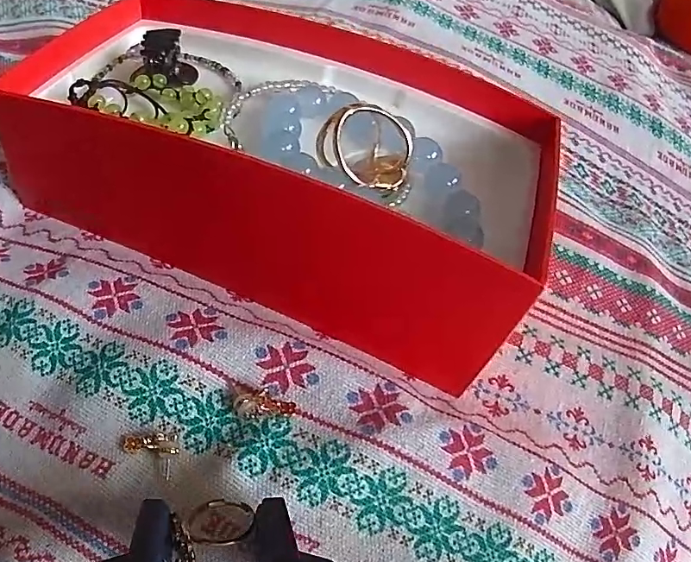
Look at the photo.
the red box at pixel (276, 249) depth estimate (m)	0.147
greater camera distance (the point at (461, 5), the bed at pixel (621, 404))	point at (461, 5)
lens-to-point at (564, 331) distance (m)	0.190
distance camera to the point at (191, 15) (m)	0.198
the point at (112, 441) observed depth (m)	0.126
